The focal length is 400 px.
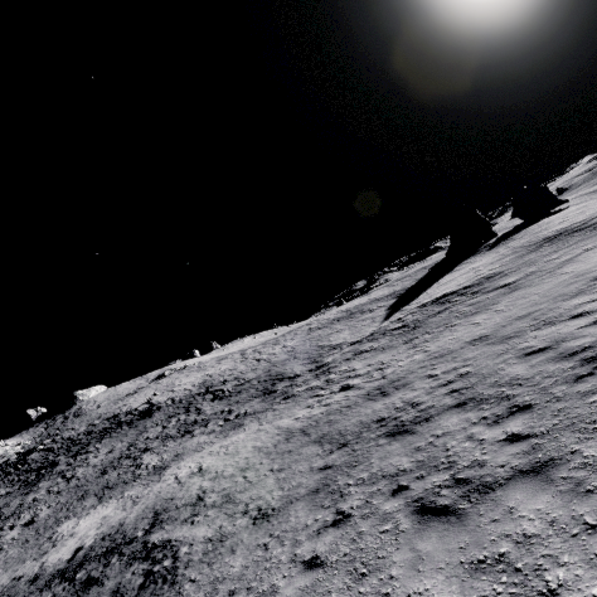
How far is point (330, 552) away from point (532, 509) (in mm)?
3628

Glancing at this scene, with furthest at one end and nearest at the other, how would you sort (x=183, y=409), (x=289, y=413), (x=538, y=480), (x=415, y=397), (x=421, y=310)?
(x=183, y=409) > (x=421, y=310) > (x=289, y=413) > (x=415, y=397) > (x=538, y=480)

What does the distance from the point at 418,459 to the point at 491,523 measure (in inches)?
122

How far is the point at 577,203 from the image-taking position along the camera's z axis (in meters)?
60.2

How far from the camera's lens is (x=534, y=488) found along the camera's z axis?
18.1ft

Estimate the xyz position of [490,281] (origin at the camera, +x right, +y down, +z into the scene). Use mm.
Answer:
(12020, -1035, 23976)

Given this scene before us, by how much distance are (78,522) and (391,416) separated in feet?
61.8

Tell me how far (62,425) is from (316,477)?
56.6 meters

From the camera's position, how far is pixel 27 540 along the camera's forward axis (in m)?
24.6

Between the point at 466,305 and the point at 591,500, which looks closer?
the point at 591,500

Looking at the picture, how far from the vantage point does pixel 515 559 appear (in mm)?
4655

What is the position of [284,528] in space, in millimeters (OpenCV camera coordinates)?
(-251, 5075, 9448)

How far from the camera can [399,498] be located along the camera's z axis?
753 centimetres

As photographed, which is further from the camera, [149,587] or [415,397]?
[415,397]

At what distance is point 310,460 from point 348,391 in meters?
5.77

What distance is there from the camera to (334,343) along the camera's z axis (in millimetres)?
35353

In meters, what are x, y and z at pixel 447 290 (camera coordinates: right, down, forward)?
(11.71, -0.62, 30.34)

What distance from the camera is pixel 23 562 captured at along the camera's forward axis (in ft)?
69.1

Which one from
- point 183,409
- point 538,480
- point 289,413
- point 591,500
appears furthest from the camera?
point 183,409

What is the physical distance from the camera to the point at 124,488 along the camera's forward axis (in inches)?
983

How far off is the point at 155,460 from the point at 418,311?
64.2ft

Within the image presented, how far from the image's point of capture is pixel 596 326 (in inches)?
364

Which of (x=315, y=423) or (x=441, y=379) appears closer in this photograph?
(x=441, y=379)
